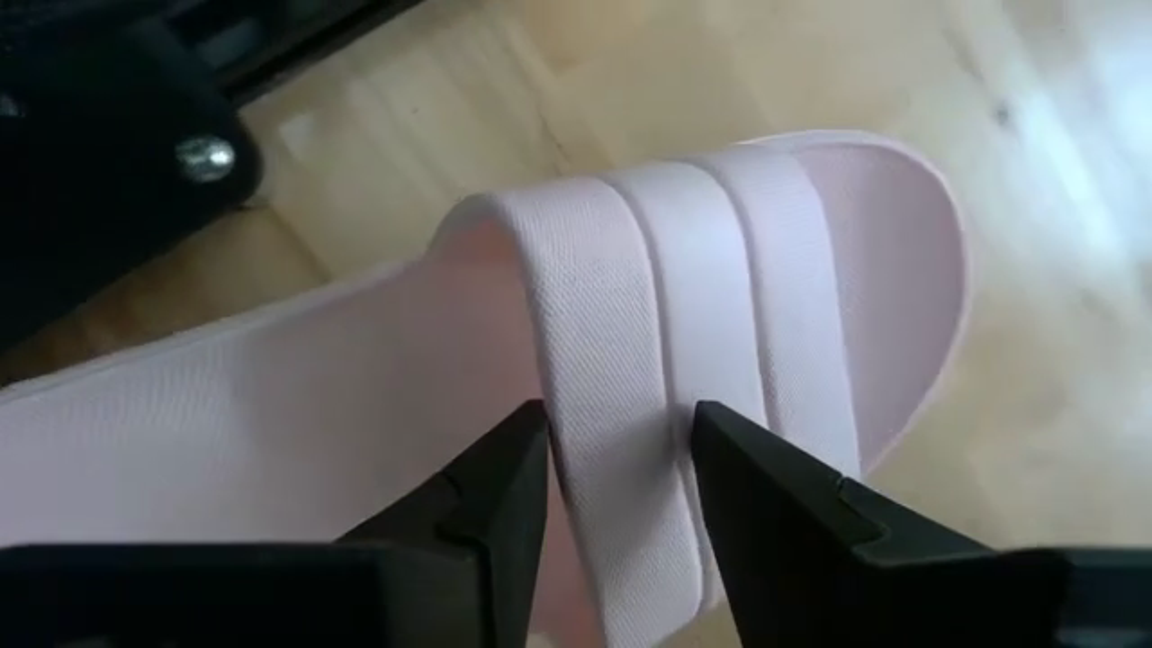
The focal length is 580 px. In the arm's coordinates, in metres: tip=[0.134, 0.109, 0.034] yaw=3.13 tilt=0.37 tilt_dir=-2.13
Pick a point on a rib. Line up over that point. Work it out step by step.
Rib: at (612, 414)
Where the gripper would land: (633, 430)
Offset right in the image ≈ -0.005 m
Offset up in the image ≈ 0.004 m
Image right, in the arm's axes = (cos(yaw), sin(yaw)) = (cos(3.13), sin(3.13)) = (-1.000, 0.012)
Image up, in the arm's axes = (-sin(yaw), cos(yaw)) = (-0.012, -1.000)
Move = offset right × image right + offset up × image up = -0.005 × (-1.000, 0.012) + 0.004 × (-0.012, -1.000) = (0.005, -0.004) m
Target = tip + move = (0.134, 0.109) + (0.005, -0.004) = (0.139, 0.105) m
Length of the move = √(0.005² + (-0.004)²) = 0.006 m
Already lined up (within 0.02 m)? 0.006 < 0.02, so yes
